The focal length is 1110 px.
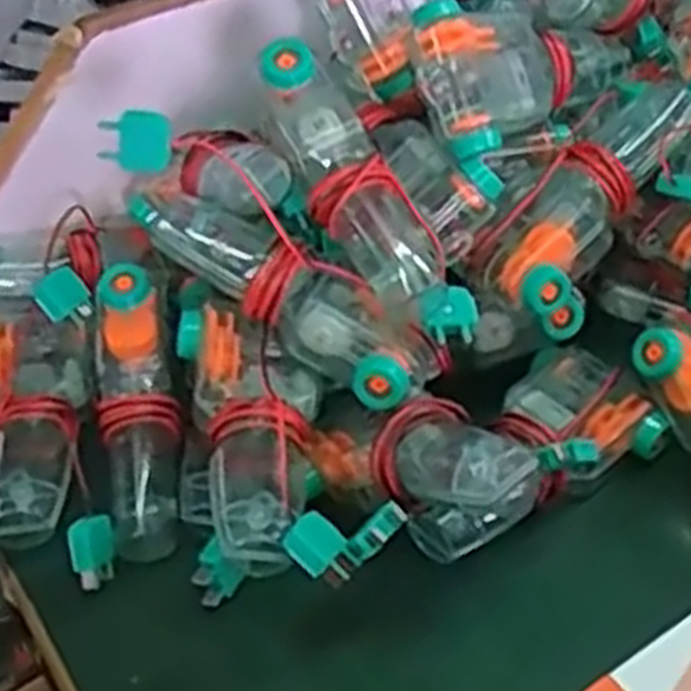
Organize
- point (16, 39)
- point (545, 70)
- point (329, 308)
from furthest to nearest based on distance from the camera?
point (16, 39) > point (545, 70) > point (329, 308)

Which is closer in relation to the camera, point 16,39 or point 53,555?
point 53,555

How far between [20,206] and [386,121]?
7.13 inches

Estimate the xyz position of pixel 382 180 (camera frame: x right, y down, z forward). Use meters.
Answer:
(0.015, -0.065, 0.433)

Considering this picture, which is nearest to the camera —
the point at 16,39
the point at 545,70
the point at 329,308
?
the point at 329,308

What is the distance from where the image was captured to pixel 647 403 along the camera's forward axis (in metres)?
0.471

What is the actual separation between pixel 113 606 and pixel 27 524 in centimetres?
4.7

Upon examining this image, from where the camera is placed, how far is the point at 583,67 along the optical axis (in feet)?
1.689

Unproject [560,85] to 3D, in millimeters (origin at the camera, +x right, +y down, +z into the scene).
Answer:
(95, -114, 482)

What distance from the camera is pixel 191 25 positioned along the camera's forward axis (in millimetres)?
505

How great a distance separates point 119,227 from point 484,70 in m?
0.194

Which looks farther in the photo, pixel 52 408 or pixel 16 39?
pixel 16 39

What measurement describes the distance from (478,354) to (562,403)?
0.043 metres

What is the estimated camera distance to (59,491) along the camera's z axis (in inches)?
17.71

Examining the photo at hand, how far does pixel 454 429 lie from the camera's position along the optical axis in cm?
41.6

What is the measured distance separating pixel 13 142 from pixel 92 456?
5.93 inches

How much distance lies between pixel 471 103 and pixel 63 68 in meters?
0.182

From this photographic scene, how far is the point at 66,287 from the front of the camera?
18.81 inches

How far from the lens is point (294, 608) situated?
431 millimetres

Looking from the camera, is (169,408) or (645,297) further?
(645,297)

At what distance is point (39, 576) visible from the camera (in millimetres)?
439

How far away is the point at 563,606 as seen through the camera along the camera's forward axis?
17.30 inches

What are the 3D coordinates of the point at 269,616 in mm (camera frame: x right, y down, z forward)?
(-29, 104, 430)
